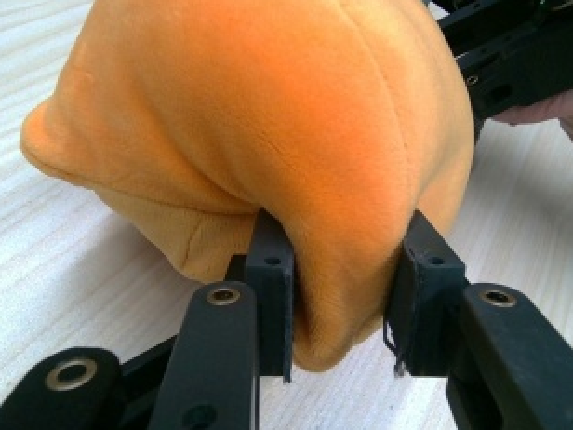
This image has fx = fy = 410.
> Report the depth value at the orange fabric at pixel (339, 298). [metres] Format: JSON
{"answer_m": 0.083}
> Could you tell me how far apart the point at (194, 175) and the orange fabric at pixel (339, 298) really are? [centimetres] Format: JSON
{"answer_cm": 4.1}
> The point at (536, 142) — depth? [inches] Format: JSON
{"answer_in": 11.8}
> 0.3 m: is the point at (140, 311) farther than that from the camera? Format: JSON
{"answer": false}
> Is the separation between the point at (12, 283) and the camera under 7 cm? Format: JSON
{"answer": false}
